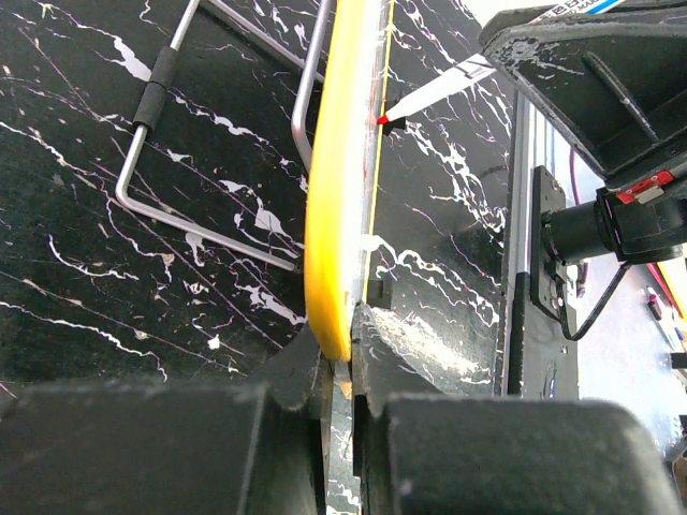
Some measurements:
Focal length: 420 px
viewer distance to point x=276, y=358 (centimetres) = 10.0
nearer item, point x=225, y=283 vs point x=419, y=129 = point x=225, y=283
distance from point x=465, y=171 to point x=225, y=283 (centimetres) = 29.0
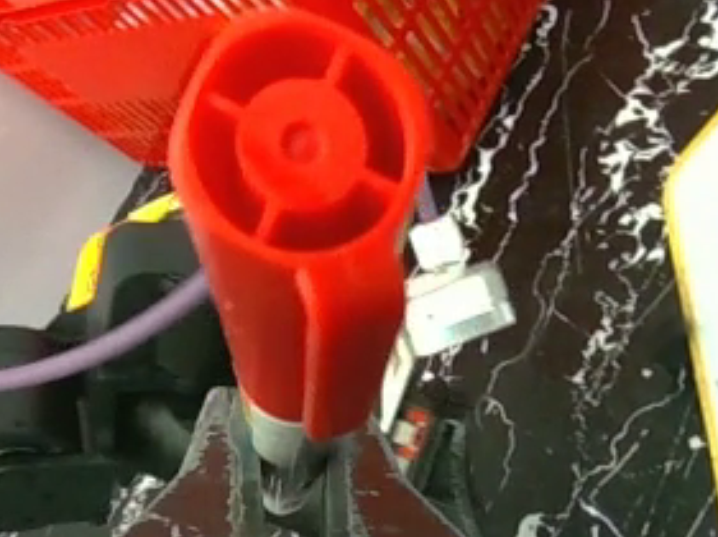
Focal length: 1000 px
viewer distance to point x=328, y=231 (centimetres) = 7.0
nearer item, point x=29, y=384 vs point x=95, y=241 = point x=29, y=384
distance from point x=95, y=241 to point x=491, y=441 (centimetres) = 37.4
